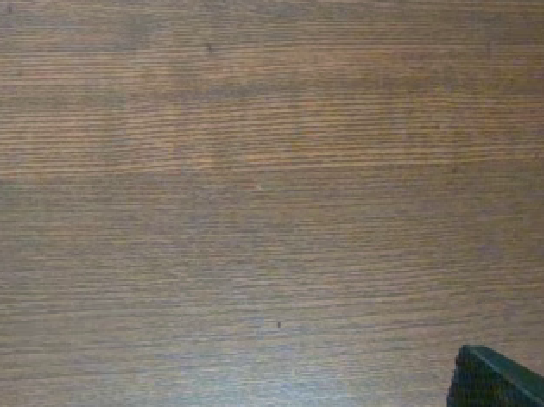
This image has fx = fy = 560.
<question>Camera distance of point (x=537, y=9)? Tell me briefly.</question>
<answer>Around 15.2 inches.</answer>
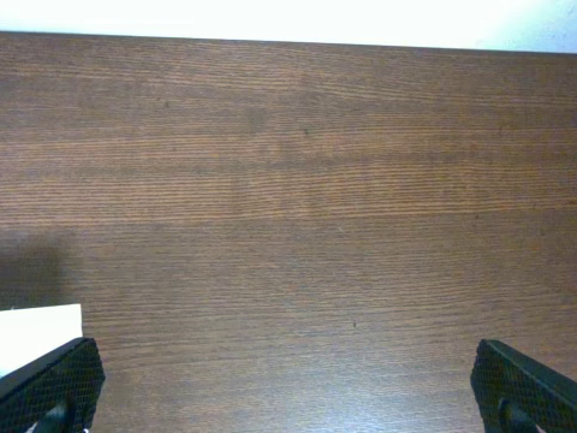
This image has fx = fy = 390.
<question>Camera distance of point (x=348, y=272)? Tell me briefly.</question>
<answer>Around 12.2 inches.</answer>
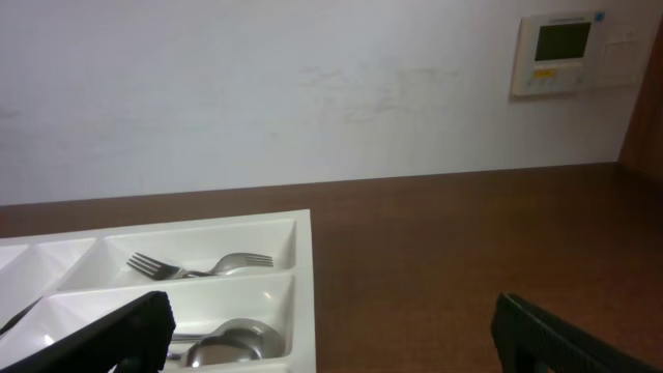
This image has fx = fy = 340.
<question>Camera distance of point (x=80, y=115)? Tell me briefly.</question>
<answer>Around 22.8 inches.</answer>
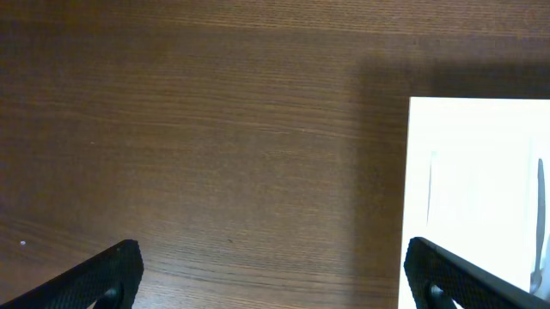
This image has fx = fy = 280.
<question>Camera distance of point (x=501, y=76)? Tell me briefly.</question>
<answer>Around 10.1 inches.</answer>
